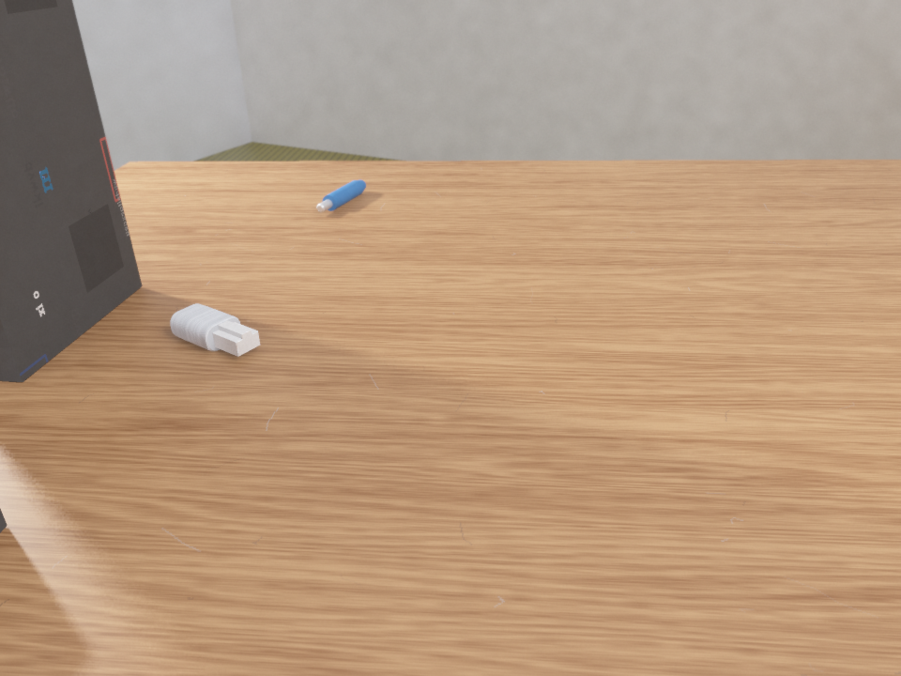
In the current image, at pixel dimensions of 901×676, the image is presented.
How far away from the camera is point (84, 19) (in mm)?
3293

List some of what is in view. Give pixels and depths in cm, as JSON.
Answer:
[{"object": "plug", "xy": [213, 330], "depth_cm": 30.5}]

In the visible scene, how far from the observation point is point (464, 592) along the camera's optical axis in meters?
0.193

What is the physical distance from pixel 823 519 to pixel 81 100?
322mm

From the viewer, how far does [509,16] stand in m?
3.295

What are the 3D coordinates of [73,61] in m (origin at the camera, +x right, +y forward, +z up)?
(-0.157, 0.311, 0.115)

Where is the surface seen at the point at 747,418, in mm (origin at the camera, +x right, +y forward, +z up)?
(103, 258, -28)

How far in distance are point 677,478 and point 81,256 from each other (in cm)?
25.9

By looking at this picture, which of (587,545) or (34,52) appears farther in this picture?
(34,52)

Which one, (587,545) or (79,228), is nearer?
(587,545)

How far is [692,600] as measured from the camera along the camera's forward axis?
0.620ft

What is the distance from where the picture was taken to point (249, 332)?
0.301m

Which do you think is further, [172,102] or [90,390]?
[172,102]

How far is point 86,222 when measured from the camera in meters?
0.325

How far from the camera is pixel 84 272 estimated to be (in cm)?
32.5

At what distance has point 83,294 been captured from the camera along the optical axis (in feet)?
1.065

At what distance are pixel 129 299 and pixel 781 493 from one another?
29.4cm
